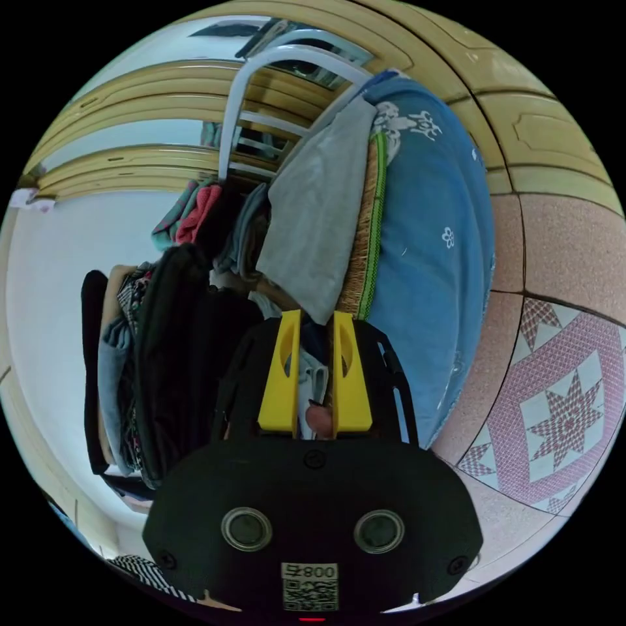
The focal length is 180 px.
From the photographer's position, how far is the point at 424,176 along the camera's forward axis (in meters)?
0.14

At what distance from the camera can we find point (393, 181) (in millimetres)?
155

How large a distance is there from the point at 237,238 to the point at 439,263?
0.62 metres

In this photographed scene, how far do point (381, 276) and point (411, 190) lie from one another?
0.328 ft

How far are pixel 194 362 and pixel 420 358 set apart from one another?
25.0 centimetres

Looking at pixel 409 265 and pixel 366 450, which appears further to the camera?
pixel 409 265

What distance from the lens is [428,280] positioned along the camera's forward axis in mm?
166

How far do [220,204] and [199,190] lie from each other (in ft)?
0.36

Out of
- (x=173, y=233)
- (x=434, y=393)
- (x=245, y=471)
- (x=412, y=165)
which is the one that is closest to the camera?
(x=245, y=471)

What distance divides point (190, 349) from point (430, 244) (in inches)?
10.73

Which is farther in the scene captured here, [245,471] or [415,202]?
[415,202]

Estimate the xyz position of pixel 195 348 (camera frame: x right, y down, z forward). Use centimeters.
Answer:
(-12.9, 3.3, 17.1)

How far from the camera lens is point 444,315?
17.3 centimetres

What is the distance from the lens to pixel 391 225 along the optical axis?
16.7 centimetres

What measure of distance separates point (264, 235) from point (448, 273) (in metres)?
0.58

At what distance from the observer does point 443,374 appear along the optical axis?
0.20m

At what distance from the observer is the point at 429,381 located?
0.20 m

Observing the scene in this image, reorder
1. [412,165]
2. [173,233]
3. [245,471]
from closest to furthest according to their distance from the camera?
1. [245,471]
2. [412,165]
3. [173,233]

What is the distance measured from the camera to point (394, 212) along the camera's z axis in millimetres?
162

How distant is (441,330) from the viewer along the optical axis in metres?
0.18

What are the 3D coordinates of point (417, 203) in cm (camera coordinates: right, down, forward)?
(10.3, -11.8, 15.0)

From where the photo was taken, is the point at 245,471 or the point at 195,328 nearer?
the point at 245,471

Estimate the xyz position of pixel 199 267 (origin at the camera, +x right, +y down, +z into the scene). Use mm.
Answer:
(-131, -57, 177)
